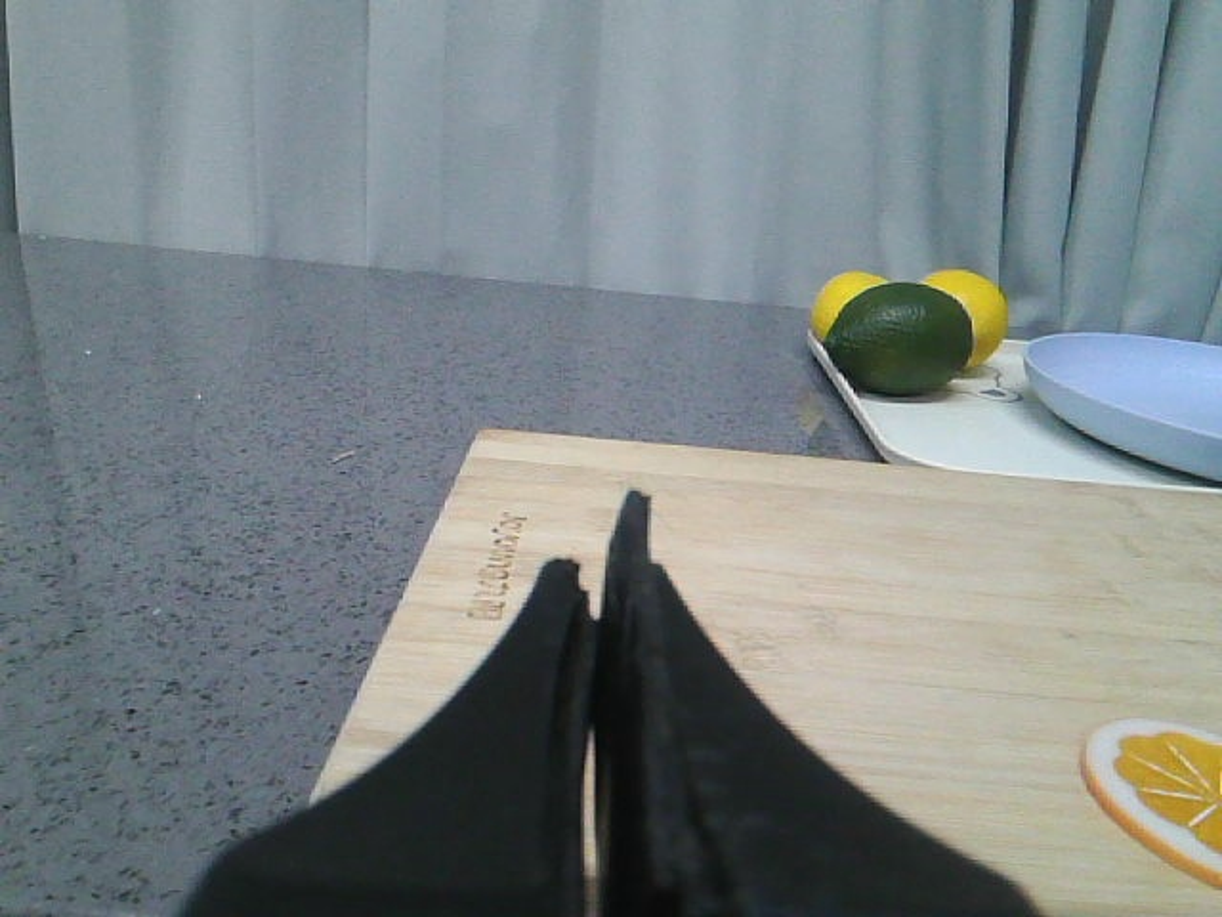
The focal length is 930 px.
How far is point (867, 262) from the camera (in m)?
0.78
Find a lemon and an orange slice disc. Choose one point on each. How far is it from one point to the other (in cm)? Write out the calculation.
Lemon: at (978, 295), depth ≈ 59.3 cm
Orange slice disc: at (1152, 772), depth ≈ 22.7 cm
Difference in the image plane ≈ 19.1 cm
Depth difference = 59.3 - 22.7 = 36.6 cm
Distance = √(difference in the image plane² + depth difference²) = √(19.1² + 36.6²) = 41.3 cm
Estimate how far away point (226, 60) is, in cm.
71.6
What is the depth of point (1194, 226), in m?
0.76
